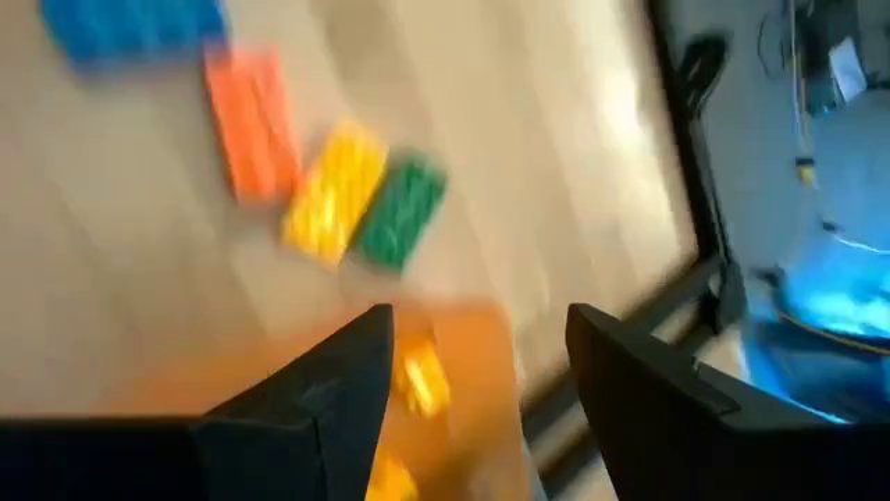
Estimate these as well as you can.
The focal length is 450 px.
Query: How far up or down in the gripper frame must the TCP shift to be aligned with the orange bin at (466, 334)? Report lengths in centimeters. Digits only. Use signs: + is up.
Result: -8.0
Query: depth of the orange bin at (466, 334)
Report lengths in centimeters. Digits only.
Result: 25.9
